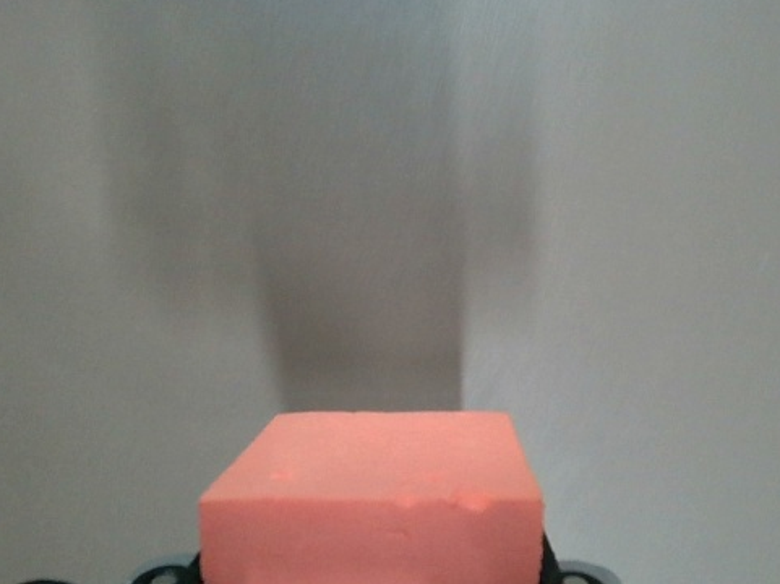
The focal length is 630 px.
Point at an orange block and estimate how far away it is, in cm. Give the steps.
Position in the image: (373, 539)
Edge pixels: (201, 550), (540, 550)
Span in the image = 540 - 201 = 339 px
Real span ≈ 6.1 cm
Depth = focal length · real span / span in the image = 630 · 6.1 / 339 = 11.3 cm
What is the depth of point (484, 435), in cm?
15.3
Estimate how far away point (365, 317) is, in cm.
22.6
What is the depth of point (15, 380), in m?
0.228
